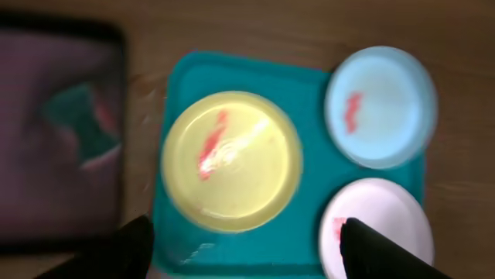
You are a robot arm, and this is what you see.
Please indicate whether the robot's gripper is to the left or right of the plate at (233,156) in the image.
Options: right | left
=> right
To be placed on the tray at (272,251), does the plate at (233,156) have to go down or up in the frame?
Options: down | up
=> down
Does forward motion of 300 mm put the gripper's fingertips on the far side of the point level with the tray at (272,251)?
Options: Yes | No
=> Yes
